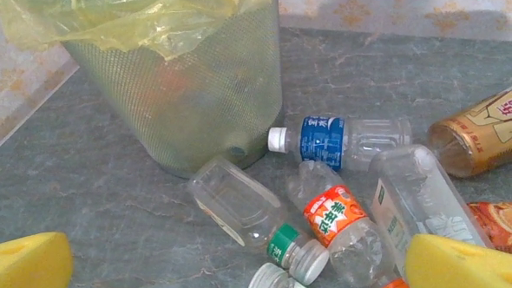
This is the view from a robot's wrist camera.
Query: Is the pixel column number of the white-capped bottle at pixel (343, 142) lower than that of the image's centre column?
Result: No
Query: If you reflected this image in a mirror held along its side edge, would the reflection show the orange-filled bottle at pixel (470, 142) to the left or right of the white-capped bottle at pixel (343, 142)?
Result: Left
